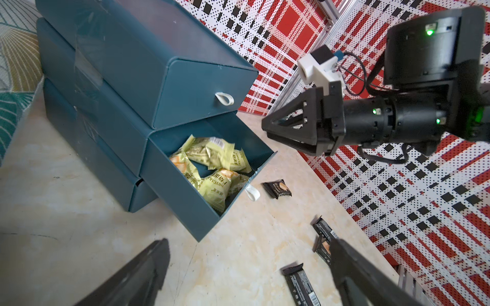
Q: How far from the tips of my gripper is the yellow packet @ (x=239, y=165)? Tell me briefly.
A: Looks like 0.221 meters.
Q: Which side would I find the black packet @ (x=296, y=279) on relative to my fingers, left or right? Tell me briefly.
A: Easy: right.
Q: How far from the tips of my gripper is the top drawer @ (x=166, y=63)? Tell me briefly.
A: I'd put it at 0.141 meters.
